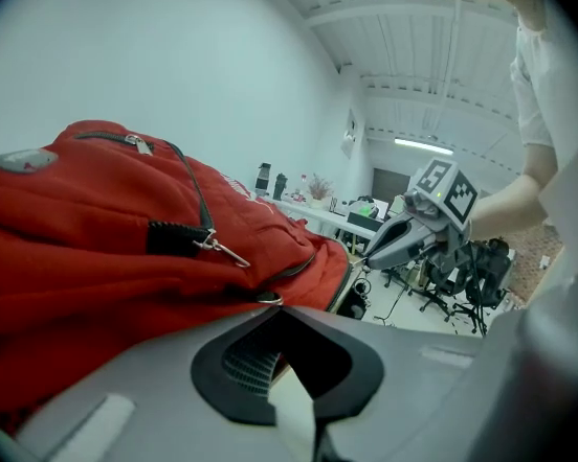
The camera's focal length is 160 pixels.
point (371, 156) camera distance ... 401.7 centimeters
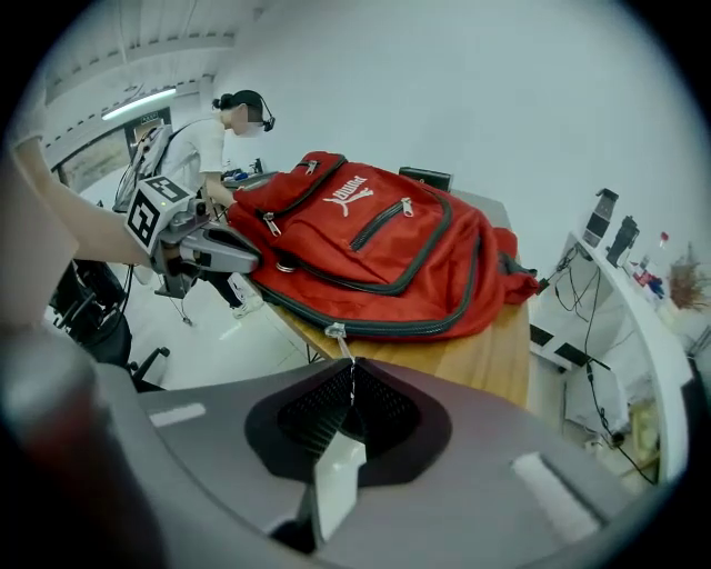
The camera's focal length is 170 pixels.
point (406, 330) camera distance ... 14.0 centimeters
